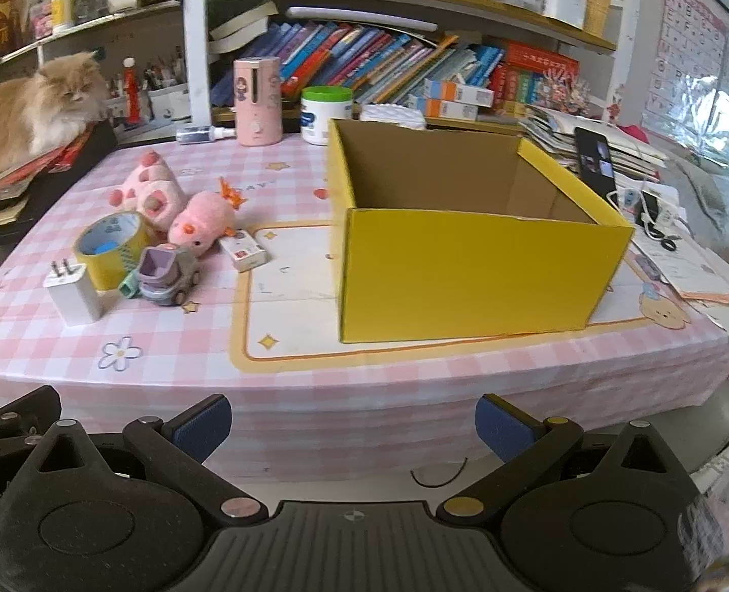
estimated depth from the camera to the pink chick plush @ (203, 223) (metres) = 0.350
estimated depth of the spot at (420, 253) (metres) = 0.249
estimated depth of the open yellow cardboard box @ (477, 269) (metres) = 0.264
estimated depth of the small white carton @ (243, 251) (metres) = 0.360
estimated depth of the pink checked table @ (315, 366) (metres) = 0.283
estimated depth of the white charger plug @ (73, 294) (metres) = 0.263
